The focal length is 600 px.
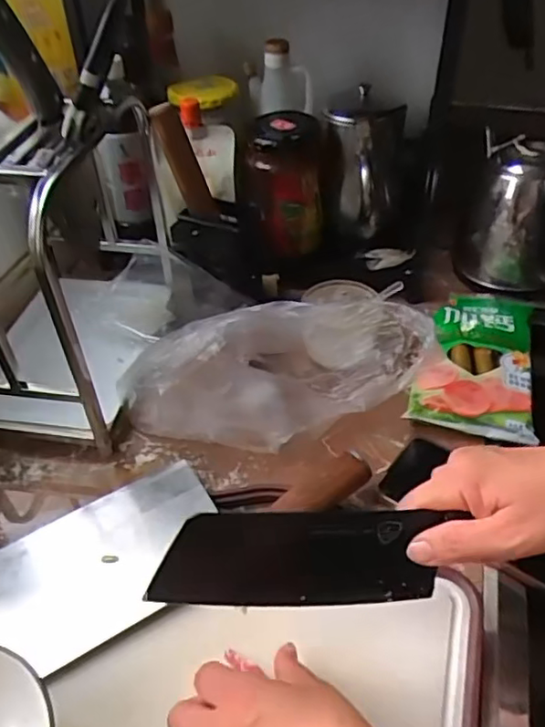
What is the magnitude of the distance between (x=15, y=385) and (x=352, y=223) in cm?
43.3

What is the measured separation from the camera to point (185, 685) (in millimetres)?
391

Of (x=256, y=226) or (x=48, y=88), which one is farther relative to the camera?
(x=256, y=226)

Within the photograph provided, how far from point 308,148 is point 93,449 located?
389 millimetres

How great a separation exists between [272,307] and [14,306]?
30.1 centimetres

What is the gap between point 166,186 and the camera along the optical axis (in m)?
0.686

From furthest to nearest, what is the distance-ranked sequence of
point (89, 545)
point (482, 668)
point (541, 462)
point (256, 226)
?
point (256, 226)
point (89, 545)
point (482, 668)
point (541, 462)

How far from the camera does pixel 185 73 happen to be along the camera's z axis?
2.494 ft

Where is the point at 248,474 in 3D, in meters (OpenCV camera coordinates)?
(-0.021, 0.098, 0.526)

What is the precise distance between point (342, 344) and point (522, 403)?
17.4 centimetres

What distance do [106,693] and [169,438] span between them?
0.741ft

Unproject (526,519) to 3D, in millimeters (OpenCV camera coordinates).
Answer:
(131, 81, 307)

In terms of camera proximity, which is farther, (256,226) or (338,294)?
(256,226)

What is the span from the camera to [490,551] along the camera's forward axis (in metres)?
0.311

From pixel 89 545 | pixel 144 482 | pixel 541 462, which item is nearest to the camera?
pixel 541 462

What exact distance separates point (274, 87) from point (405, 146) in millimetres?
201

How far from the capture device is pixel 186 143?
0.597 metres

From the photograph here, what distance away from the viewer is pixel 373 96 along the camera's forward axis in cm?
70.4

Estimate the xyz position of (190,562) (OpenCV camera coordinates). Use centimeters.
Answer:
(-4.4, 10.6, 31.9)

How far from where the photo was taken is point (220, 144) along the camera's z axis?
670 millimetres

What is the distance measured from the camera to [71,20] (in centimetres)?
64.6

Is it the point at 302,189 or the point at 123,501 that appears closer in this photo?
the point at 123,501

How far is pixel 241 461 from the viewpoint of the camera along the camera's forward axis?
0.539 m
